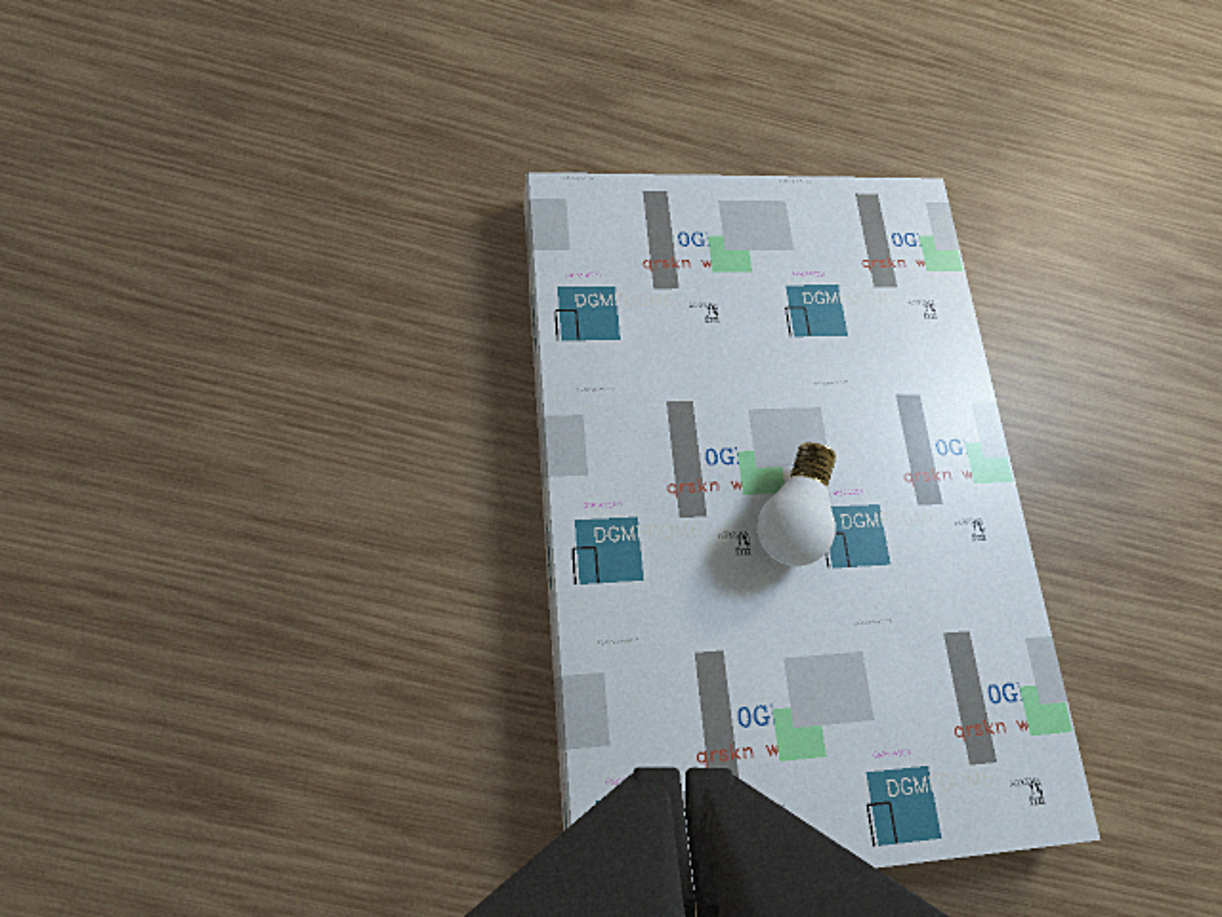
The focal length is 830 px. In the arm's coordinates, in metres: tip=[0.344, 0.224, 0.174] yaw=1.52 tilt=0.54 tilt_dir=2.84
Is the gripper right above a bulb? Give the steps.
Bulb: pixel (800, 511)
Where the gripper would land: (601, 762)
Error right in the image ≈ 0.053 m
Error up in the image ≈ 0.069 m
Image right, in the arm's axes = (cos(yaw), sin(yaw)) = (cos(1.52), sin(1.52)) = (0.051, 0.999)
Image up, in the arm's axes = (-sin(yaw), cos(yaw)) = (-0.999, 0.051)
Move = error right × image right + error up × image up = 0.053 × (0.051, 0.999) + 0.069 × (-0.999, 0.051) = (-0.066, 0.056) m
New position = tip + move = (0.344, 0.224) + (-0.066, 0.056) = (0.278, 0.280) m
Distance to move = √((-0.066)² + 0.056²) = 0.087 m
Lined up (within 0.02 m)? 0.087 ≥ 0.02, so no
